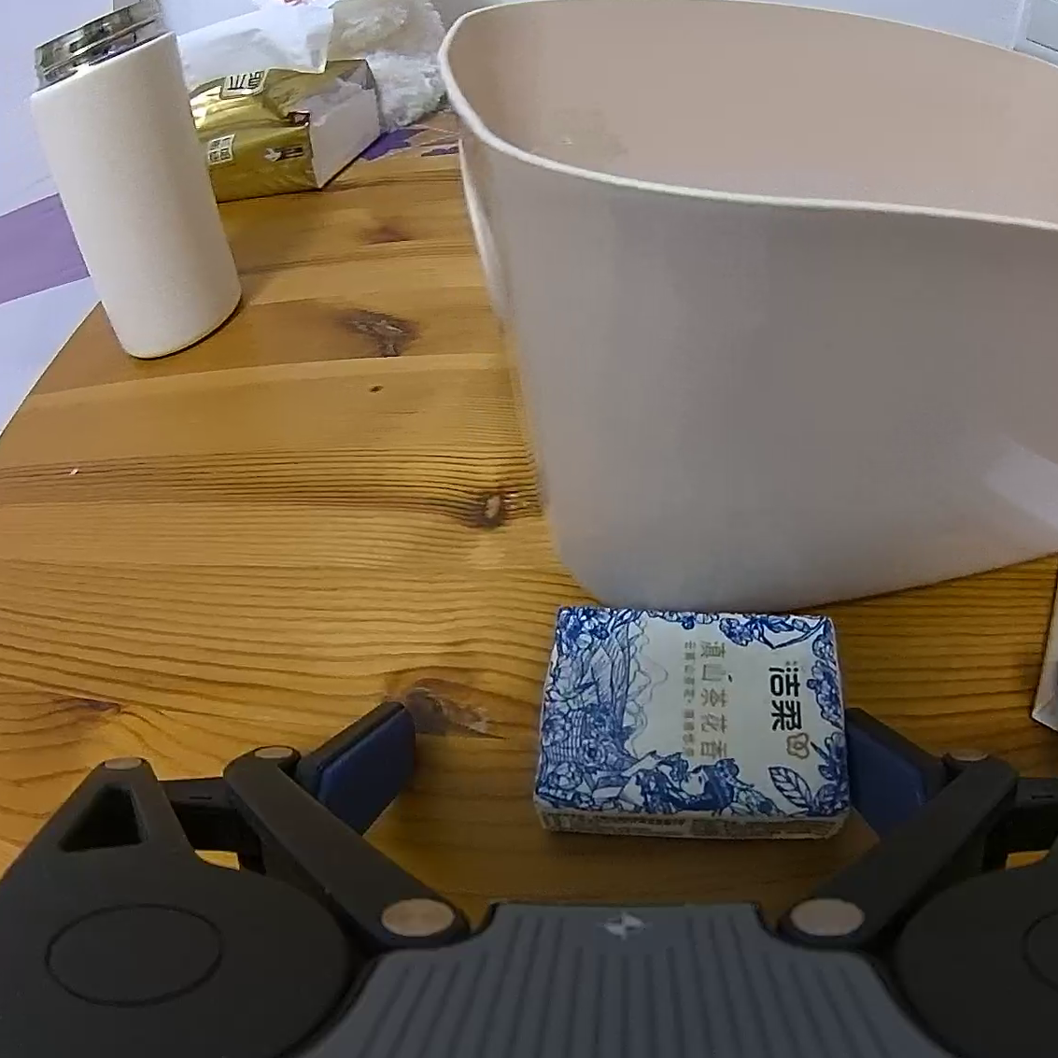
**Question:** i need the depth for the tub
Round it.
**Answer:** 10 cm

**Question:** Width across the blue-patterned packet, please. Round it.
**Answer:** 6 cm

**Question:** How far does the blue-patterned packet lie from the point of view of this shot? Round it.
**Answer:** 13 cm

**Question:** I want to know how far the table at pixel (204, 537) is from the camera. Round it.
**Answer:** 19 cm

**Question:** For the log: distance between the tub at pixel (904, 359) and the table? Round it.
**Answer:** 20 cm

